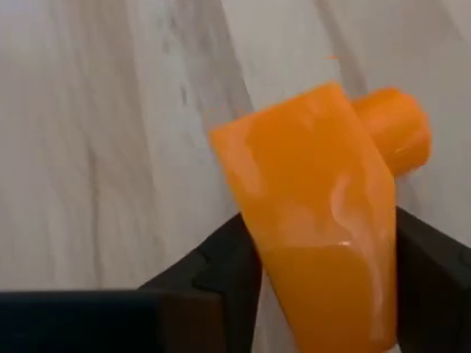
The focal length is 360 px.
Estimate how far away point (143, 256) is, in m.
0.130
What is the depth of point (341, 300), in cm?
8.0
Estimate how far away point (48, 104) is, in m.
0.160
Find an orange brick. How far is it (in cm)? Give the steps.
Location: (311, 219)
Opposite edges: (303, 95), (396, 325)
Apparent size = √((396 − 303)² + (325 − 95)²) = 248 px
Actual size ≈ 6.0 cm
Depth = focal length × actual size ÷ apparent size = 360 × 6.0 ÷ 248 = 8.7 cm
